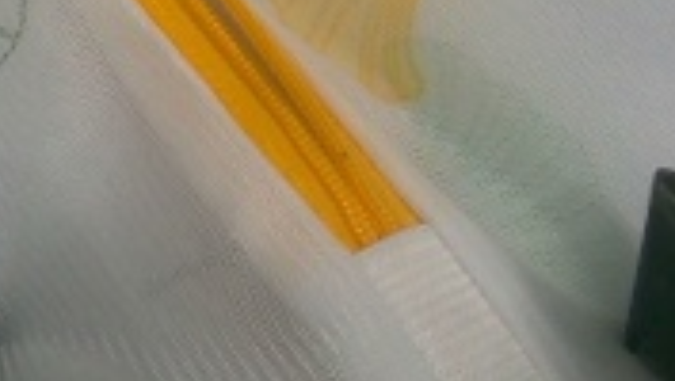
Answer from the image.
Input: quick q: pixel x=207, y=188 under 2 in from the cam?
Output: No.
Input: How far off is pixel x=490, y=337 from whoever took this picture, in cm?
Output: 8.3 cm.
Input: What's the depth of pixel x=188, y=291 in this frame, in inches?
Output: 3.4 in.
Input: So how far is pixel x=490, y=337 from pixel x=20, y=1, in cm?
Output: 6.6 cm.
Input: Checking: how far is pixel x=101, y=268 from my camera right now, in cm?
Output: 8.8 cm.
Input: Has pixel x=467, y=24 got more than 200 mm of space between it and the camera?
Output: No.
